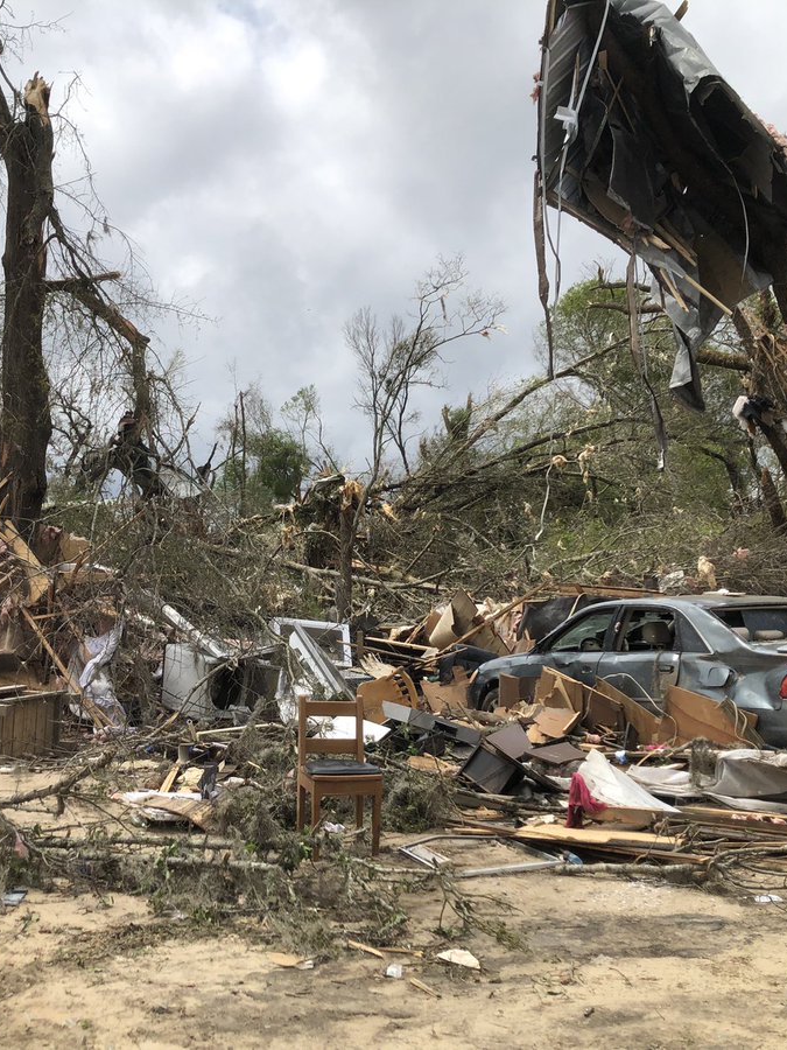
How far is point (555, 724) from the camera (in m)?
7.906
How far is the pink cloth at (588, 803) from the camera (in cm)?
577.7
